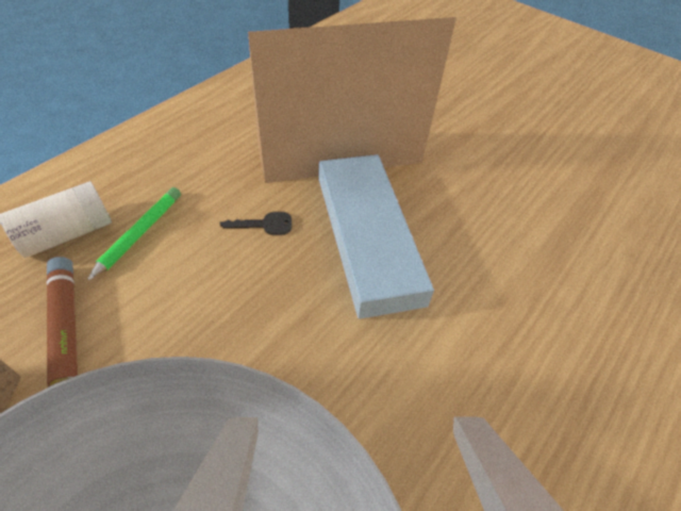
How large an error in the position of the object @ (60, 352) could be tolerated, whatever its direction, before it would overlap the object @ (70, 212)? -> 0.6 inches
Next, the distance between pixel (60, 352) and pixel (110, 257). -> 3.0 inches
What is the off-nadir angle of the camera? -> 38°
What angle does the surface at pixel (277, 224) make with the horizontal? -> 0°
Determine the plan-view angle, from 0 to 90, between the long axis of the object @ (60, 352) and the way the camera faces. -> 24°
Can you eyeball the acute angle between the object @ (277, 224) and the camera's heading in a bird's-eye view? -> 84°
